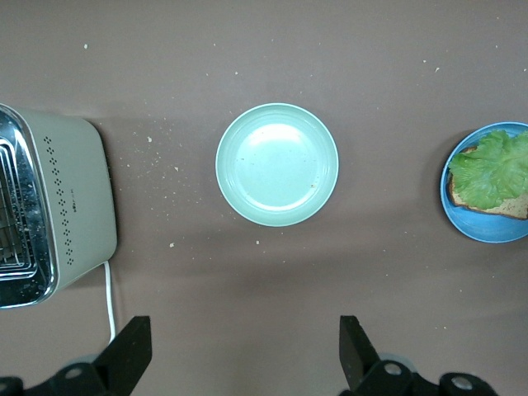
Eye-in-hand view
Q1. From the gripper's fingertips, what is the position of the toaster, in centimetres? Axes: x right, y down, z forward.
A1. (-24.6, -4.4, 22.6)

